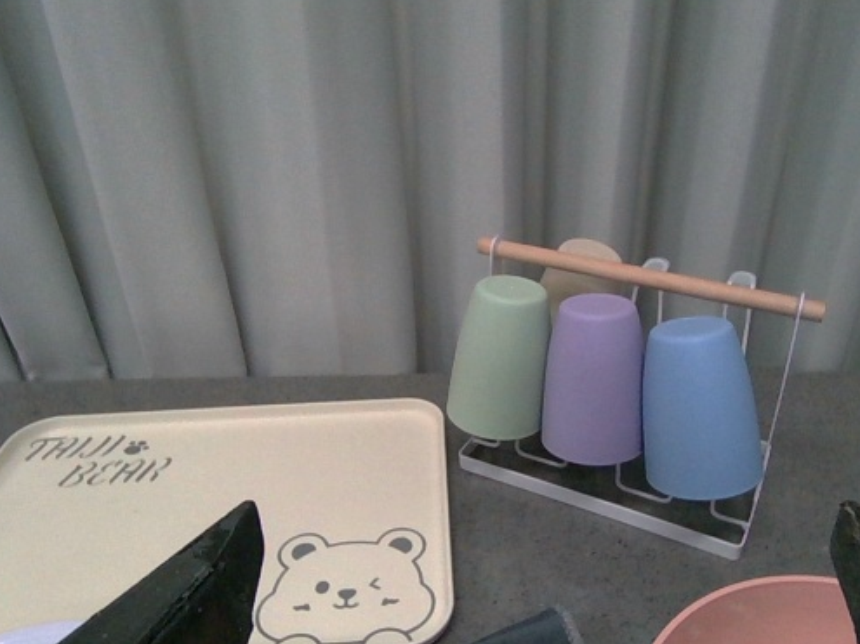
sideways move to the pink bowl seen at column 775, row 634: 14.5 cm right
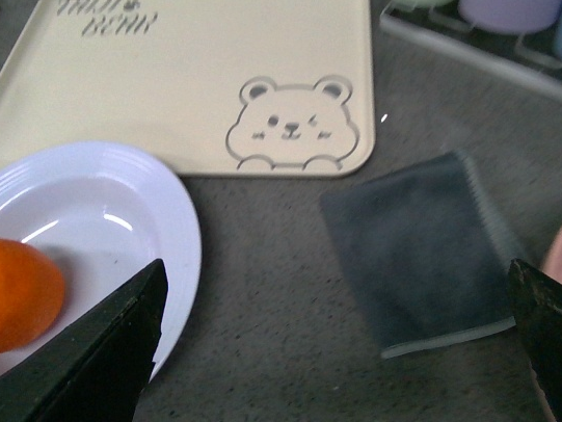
sideways move to the plate seen at column 223, row 71: 7.9 cm left
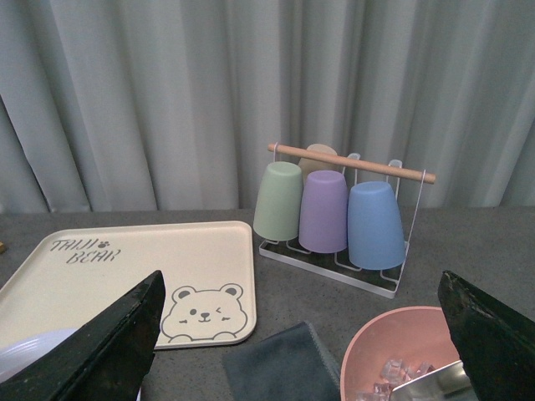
sideways move to the pink bowl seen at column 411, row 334: 14.5 cm right
